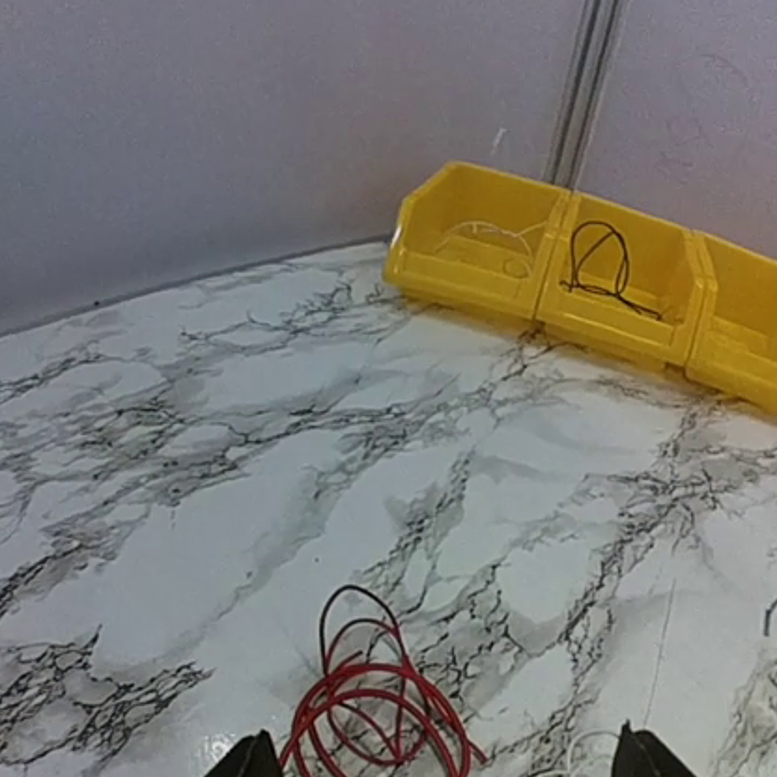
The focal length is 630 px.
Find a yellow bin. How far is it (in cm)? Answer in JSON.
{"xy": [477, 230], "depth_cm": 59.8}
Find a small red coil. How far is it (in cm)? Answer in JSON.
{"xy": [419, 703], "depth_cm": 25.3}
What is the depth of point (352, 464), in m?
0.35
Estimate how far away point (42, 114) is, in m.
0.34
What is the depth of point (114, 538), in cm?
28.7
